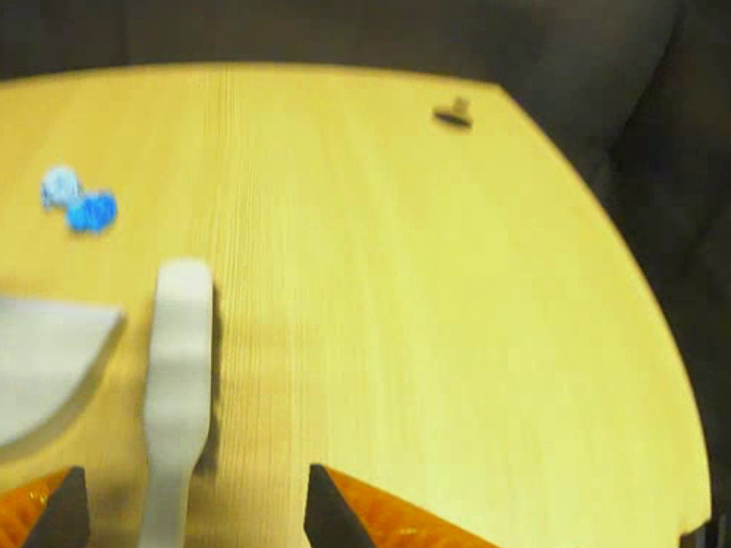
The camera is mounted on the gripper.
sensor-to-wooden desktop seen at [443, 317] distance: 33.6 cm
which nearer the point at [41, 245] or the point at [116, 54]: the point at [41, 245]
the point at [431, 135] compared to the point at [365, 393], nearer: the point at [365, 393]
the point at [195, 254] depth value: 32.8 cm
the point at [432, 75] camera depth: 63.8 cm
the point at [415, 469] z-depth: 25.5 cm
